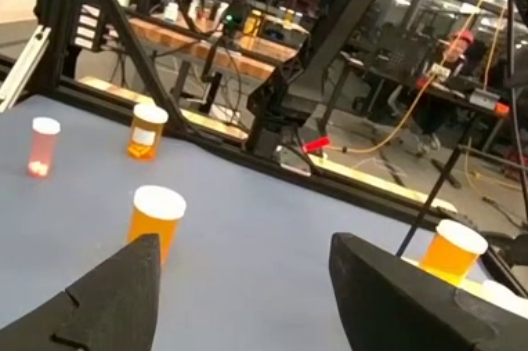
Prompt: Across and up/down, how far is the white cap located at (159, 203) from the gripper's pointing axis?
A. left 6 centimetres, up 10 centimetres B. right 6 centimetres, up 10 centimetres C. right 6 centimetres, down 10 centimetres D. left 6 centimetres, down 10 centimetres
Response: D

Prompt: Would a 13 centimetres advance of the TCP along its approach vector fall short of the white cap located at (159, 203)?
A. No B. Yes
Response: B

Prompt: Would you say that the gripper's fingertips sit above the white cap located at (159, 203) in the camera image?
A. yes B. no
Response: B

